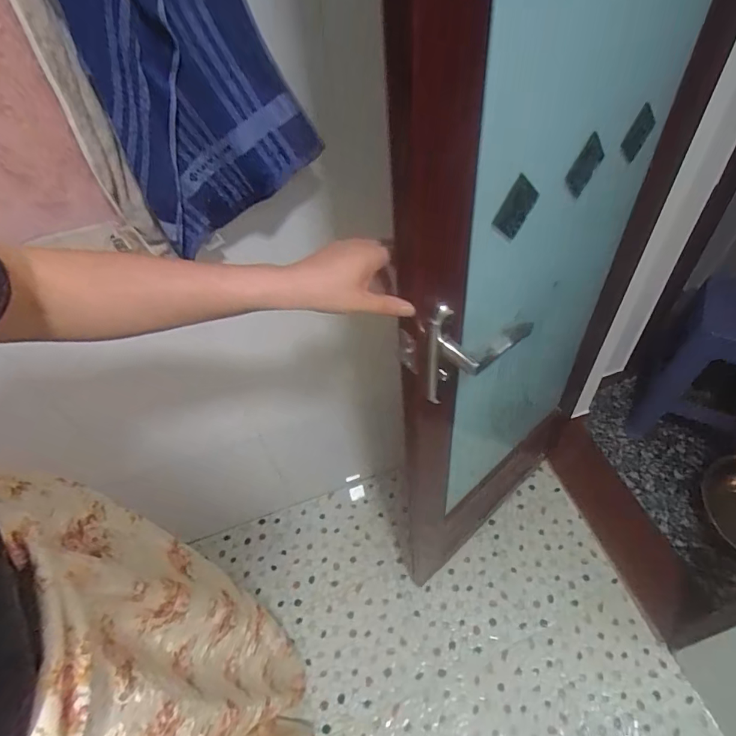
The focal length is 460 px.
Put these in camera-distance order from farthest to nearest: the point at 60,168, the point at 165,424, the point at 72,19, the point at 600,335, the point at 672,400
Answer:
the point at 672,400 → the point at 600,335 → the point at 165,424 → the point at 60,168 → the point at 72,19

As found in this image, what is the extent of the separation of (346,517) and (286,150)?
108.9 centimetres

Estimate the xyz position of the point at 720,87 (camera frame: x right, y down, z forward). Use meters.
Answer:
(0.763, -0.604, 0.924)

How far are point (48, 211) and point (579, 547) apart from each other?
1.414m

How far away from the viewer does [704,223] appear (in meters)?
1.539

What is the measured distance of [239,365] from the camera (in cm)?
96.2

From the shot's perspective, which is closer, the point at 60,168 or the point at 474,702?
the point at 60,168

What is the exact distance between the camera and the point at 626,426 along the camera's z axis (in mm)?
1512

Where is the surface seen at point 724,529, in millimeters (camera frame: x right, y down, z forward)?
(1082, 490, 1263)

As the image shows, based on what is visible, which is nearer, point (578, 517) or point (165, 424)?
point (165, 424)

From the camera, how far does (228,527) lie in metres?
1.412

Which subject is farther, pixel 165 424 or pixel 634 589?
pixel 634 589

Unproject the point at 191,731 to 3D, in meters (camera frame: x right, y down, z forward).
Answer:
(-0.215, 0.454, 0.596)

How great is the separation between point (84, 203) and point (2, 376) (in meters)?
0.401

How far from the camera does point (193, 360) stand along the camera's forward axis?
2.977ft

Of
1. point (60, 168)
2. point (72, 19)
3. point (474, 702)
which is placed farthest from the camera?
point (474, 702)

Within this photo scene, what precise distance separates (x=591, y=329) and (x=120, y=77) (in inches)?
45.83

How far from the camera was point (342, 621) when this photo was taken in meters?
1.240

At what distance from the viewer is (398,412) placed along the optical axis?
1.236 m

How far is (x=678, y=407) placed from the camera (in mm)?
1459

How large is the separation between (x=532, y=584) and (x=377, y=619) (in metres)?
0.440

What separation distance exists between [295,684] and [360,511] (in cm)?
46.4

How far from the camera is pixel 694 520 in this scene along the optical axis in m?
1.301
